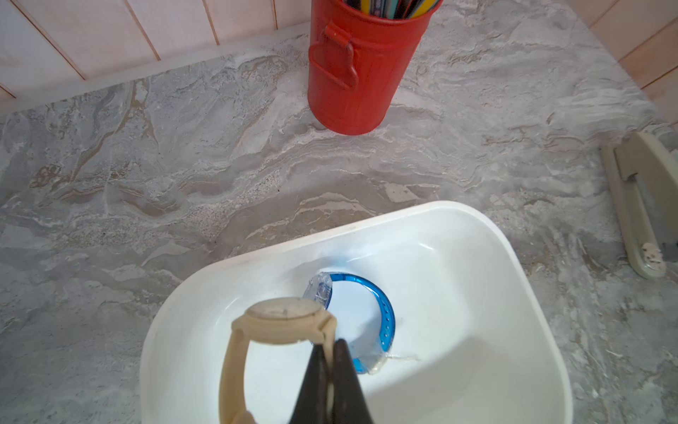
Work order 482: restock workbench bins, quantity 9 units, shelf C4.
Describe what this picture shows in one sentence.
A gripper reaches over a white tub holding a curved blue and clear object, on a grey marble-patterned surface with a red bucket of pens or similar items behind it.

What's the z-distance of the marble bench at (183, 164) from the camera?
8.7 inches

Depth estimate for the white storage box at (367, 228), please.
6.3 inches

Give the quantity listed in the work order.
9 units

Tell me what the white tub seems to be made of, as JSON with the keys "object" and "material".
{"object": "white tub", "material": "plastic"}

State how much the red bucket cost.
Can't tell from the photo.

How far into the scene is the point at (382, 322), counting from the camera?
7.4 inches

